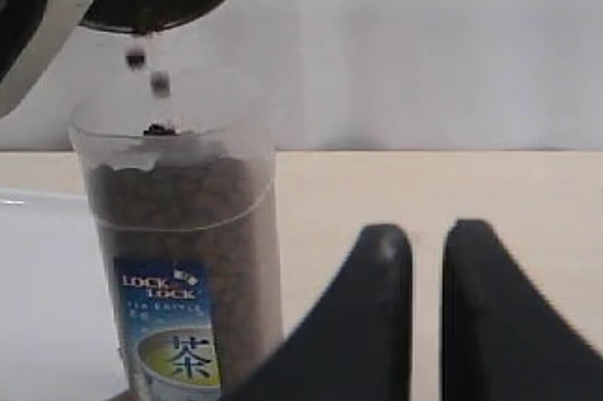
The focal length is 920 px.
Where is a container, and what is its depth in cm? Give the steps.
Pixel: (183, 204)
Edge pixels: (105, 268), (274, 229)
Size in the image = sqrt((274 - 105)**2 + (268 - 229)**2) = 173 px
True size ~ 6.9 cm
Depth = focal length * true size / size in the image = 920 * 6.9 / 173 = 36.7 cm
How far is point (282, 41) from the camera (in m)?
0.717
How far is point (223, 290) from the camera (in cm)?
37.5
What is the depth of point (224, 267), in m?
0.372
